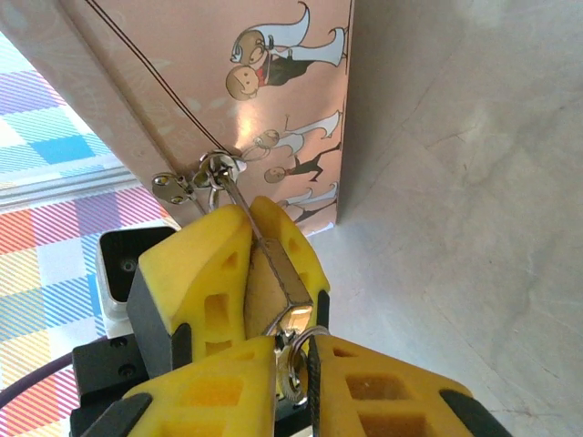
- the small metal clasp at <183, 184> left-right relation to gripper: left
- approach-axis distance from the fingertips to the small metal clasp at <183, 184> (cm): 5.5
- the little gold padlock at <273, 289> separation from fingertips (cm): 1.8
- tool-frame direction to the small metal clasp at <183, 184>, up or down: up
